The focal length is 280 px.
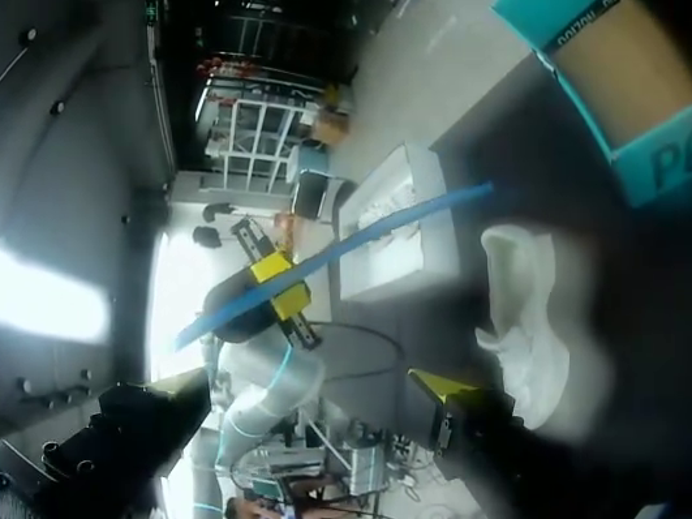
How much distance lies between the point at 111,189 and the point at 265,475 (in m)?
4.20

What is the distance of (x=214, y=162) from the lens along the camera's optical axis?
4.57m

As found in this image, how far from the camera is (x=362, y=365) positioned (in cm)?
83.6

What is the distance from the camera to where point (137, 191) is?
378.6 centimetres

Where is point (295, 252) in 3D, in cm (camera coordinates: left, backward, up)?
(87.3, -468.3, 12.5)

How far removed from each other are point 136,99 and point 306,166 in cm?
265.9

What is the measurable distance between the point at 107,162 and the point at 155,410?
13.954 feet

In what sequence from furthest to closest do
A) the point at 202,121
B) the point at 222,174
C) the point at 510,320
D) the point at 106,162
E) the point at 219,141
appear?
the point at 222,174 → the point at 202,121 → the point at 219,141 → the point at 106,162 → the point at 510,320

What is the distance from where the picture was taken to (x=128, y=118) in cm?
248.0

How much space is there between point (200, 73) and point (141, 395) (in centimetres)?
364.7

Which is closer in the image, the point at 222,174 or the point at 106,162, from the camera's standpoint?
the point at 106,162

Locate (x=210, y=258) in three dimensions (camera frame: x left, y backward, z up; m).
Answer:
(2.272, -4.238, 0.027)

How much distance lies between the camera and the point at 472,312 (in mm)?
471

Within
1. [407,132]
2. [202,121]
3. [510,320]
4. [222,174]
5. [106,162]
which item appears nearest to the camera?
[510,320]

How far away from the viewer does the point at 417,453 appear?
4.819ft

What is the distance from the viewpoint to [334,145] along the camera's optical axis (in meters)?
3.56

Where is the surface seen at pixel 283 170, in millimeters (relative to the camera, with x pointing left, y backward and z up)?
(1057, -4529, 1565)

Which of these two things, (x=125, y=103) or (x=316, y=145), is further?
(x=316, y=145)

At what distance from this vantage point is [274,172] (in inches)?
173.58

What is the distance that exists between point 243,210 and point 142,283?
7.327ft

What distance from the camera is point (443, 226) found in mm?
524

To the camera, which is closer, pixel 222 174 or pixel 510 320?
pixel 510 320

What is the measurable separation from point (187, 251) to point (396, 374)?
14.822ft
